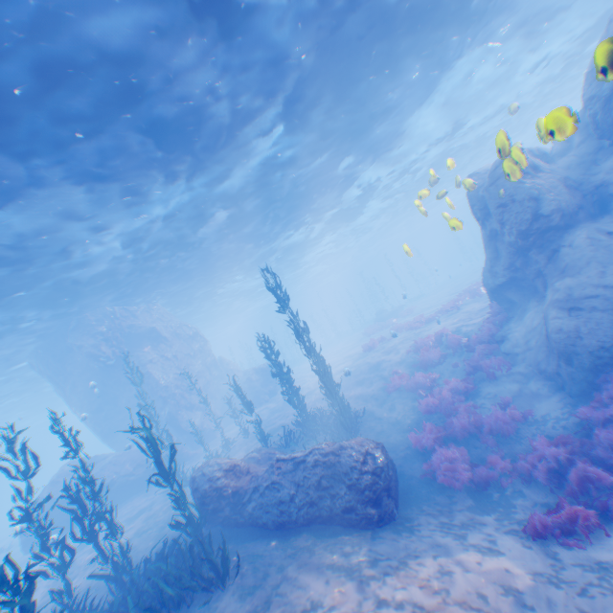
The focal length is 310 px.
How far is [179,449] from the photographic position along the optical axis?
21.2m

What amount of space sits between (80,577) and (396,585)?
12572mm

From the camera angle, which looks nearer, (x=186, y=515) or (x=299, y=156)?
(x=186, y=515)

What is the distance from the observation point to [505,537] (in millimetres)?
6602

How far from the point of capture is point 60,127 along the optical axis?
9000 mm

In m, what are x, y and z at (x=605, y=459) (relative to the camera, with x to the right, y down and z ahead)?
(7.24, 3.70, 7.41)

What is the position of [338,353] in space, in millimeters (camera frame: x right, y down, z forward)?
(3474, 5134, 33188)

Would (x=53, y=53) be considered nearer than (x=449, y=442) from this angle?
Yes

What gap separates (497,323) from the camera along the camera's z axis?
14219 millimetres

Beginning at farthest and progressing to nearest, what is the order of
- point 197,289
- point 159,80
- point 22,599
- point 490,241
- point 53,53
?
point 197,289 → point 490,241 → point 159,80 → point 53,53 → point 22,599

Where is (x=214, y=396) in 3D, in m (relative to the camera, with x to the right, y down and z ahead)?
(-8.38, 8.12, 27.80)

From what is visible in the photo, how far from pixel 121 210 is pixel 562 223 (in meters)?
17.6

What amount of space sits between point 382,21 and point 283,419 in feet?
63.7

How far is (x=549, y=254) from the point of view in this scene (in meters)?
11.0

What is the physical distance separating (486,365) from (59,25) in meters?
16.8

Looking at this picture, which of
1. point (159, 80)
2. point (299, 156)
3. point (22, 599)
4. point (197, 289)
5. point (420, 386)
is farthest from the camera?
point (197, 289)

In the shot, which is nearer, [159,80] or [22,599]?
[22,599]

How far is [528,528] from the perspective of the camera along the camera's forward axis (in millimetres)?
6594

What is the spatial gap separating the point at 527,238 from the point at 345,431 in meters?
10.8

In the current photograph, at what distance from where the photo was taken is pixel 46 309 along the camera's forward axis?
62.0 feet

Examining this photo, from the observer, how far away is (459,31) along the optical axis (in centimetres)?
1399

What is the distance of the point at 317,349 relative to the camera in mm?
51469

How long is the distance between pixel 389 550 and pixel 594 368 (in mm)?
7968
